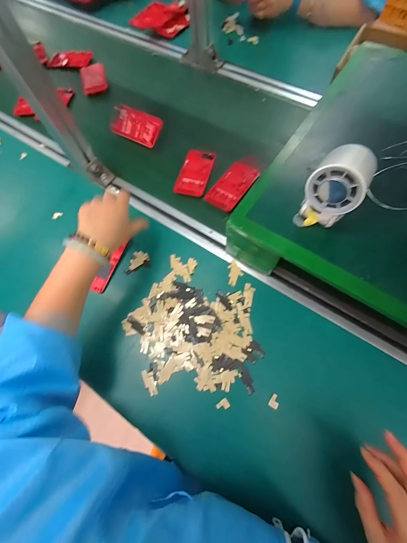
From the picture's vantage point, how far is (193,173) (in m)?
0.517

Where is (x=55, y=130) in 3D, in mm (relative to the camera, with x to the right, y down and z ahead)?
(-252, -240, 414)

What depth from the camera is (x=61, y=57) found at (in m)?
0.685

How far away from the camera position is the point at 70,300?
0.321 meters

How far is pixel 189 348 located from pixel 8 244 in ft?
1.531

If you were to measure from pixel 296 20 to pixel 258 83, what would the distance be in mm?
245

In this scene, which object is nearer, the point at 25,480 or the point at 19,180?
the point at 25,480

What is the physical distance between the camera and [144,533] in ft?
0.644

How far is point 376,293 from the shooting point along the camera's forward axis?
0.997ft

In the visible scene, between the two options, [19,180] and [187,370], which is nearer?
[187,370]

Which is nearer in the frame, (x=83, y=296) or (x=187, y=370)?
(x=83, y=296)

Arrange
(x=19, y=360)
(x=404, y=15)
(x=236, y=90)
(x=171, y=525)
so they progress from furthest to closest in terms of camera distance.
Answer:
1. (x=404, y=15)
2. (x=236, y=90)
3. (x=19, y=360)
4. (x=171, y=525)

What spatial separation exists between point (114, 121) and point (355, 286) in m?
0.589

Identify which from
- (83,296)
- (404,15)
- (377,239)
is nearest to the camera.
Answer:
(83,296)

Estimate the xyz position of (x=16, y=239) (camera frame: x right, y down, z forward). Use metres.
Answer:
(-0.417, -0.071, 0.541)

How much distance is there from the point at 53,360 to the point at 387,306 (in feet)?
1.360

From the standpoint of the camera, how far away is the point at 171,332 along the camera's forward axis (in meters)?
0.407

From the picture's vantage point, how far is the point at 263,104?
1.991ft

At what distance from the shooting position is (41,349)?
0.958ft

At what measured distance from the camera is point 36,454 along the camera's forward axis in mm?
195

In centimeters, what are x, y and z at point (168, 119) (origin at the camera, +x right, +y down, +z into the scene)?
(-9.5, -40.8, 65.4)

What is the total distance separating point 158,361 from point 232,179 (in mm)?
385

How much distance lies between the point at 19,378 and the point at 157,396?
0.608 ft
